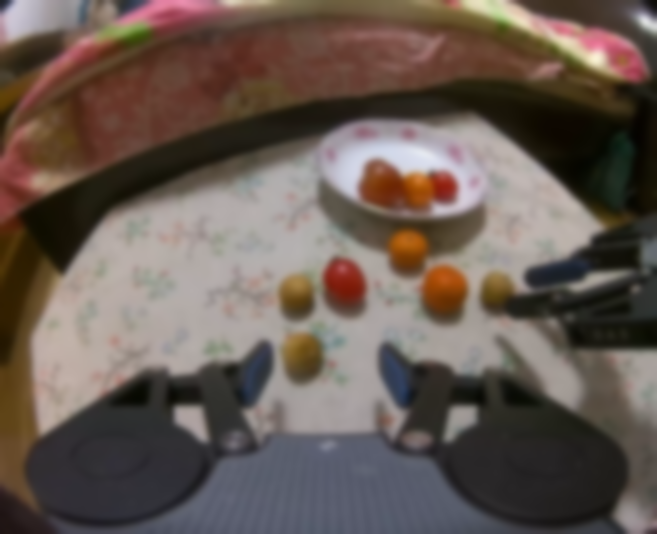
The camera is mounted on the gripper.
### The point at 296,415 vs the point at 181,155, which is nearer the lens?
the point at 296,415

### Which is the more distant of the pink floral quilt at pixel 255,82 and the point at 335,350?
the pink floral quilt at pixel 255,82

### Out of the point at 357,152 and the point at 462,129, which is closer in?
the point at 357,152

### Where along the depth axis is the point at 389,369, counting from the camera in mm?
123 mm

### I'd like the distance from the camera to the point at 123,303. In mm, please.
229 mm

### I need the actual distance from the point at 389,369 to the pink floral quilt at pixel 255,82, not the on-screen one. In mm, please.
337 mm

